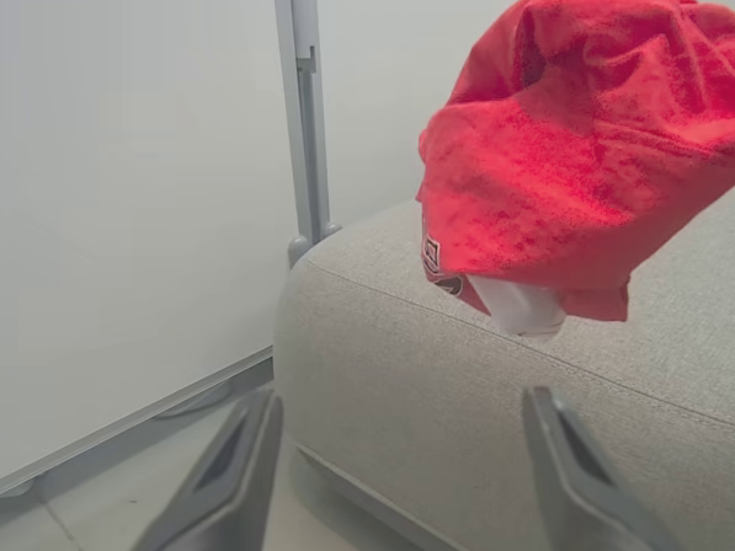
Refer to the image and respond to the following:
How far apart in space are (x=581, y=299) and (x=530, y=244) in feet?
0.11

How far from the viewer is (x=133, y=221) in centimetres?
74.7

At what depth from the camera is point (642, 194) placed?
172 mm

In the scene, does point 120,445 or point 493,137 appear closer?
point 493,137

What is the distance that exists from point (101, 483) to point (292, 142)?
532 millimetres

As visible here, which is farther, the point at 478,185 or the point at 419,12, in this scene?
the point at 419,12

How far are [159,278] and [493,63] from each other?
2.204ft

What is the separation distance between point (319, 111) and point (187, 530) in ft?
2.89

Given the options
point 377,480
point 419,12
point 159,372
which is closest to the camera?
point 377,480

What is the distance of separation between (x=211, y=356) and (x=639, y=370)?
0.66 meters

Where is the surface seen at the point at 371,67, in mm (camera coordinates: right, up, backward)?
(5, 322, -960)

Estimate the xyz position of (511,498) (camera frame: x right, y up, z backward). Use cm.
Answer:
(11.2, -17.6, -45.4)

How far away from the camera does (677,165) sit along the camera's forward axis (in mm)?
167

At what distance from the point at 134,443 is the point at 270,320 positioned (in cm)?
26.6

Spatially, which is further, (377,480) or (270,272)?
(270,272)

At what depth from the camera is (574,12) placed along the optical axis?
0.18 metres

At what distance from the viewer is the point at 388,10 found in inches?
37.43

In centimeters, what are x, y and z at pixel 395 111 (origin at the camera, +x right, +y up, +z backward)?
(4.7, 27.4, -103.2)

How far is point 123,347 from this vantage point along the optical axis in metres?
0.79

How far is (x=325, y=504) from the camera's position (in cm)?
73.0

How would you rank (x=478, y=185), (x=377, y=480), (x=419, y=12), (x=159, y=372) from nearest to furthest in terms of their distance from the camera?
(x=478, y=185) < (x=377, y=480) < (x=159, y=372) < (x=419, y=12)

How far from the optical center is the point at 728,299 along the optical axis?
432 mm

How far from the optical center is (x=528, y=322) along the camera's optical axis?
0.20 m
